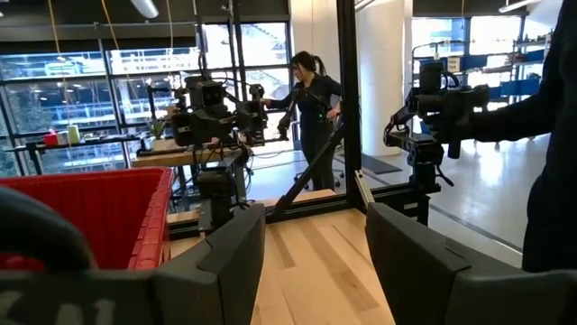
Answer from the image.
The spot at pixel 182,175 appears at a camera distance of 117.8 inches.
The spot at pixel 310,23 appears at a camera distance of 178.3 inches.
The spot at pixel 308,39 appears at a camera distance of 179.7 inches.
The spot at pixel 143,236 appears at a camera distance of 11.1 inches.
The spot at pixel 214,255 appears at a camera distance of 2.6 inches.
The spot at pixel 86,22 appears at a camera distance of 161.4 inches.
